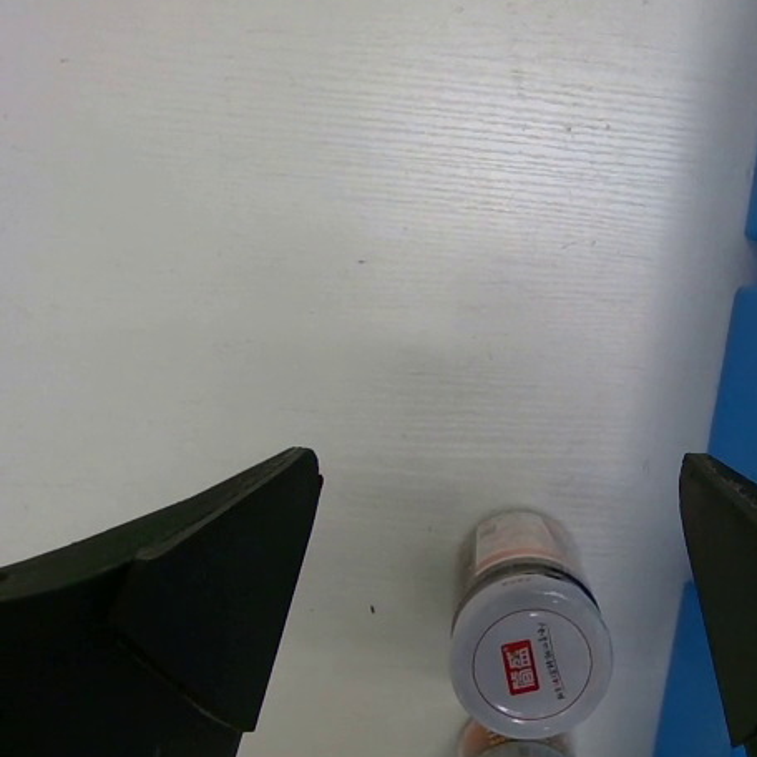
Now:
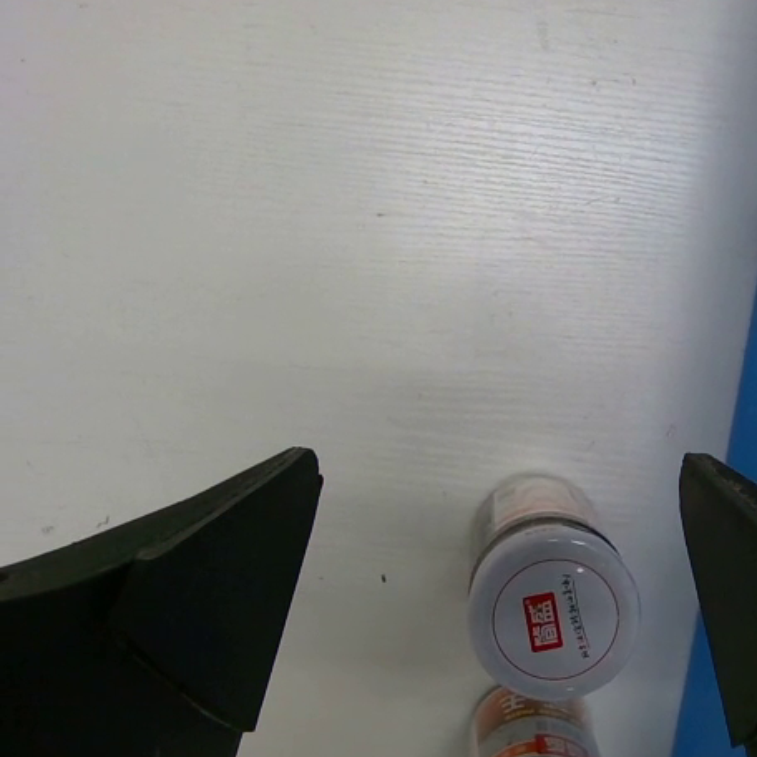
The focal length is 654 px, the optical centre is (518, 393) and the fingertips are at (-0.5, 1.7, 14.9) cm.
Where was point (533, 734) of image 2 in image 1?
out of view
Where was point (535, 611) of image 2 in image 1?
[512, 657]
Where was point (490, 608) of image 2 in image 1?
[470, 654]
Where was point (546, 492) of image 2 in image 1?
[527, 532]
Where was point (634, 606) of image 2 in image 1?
[607, 650]
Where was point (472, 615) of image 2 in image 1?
[452, 658]
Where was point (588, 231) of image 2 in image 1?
[565, 274]
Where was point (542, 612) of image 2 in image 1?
[519, 658]
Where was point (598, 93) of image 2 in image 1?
[573, 139]
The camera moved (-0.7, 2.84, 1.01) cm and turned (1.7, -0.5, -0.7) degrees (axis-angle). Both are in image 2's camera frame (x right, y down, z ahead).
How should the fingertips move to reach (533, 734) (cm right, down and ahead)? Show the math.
Match in image 1: out of view, so can't triangulate
Depth ≈ 27.6 cm
Right of the camera = (x - centre x) * depth / focal length = (533 - 518) * 27.6 / 654 = 0.6 cm
Down from the camera = (y - centre y) * depth / focal length = (734 - 393) * 27.6 / 654 = 14.4 cm
Offset = (right, down, depth) - fingertips = (0.6, 14.4, 27.6) - (-0.5, 1.7, 14.9) = (1.1, 12.7, 12.7) cm
Between the fingers? no
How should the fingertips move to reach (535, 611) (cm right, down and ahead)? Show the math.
Match in image 1: (512, 657)
Lens distortion: small
With the camera's turn undone = (512, 657) rotated by (-1.7, 0.5, 0.7) degrees = (514, 680)
Parallax in y = 680 - 611 = 69 px
Pixels from centre = 680 - 393 = 287 px
Depth = (focal length * move down - pixels from centre * move ahead) / parallax = (654 * 2.84 - 287 * 1.01) / 69 = (1857.36 - 289.87) / 69 = 1567.49 / 69 = 22.7 cm
Right of the camera = (x - centre x) * depth / focal length = (535 - 518) * 22.7 / 654 = 0.6 cm
Down from the camera = (y - centre y) * depth / focal length = (611 - 393) * 22.7 / 654 = 7.6 cm
Offset = (right, down, depth) - fingertips = (0.6, 7.6, 22.7) - (-0.5, 1.7, 14.9) = (1.1, 5.9, 7.8) cm
Between the fingers? no
